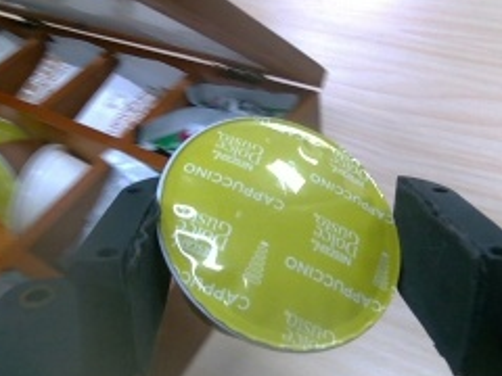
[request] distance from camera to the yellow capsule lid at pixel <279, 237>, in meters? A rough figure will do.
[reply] ~0.09 m.
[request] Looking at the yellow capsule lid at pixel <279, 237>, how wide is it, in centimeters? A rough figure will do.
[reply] ~5 cm.
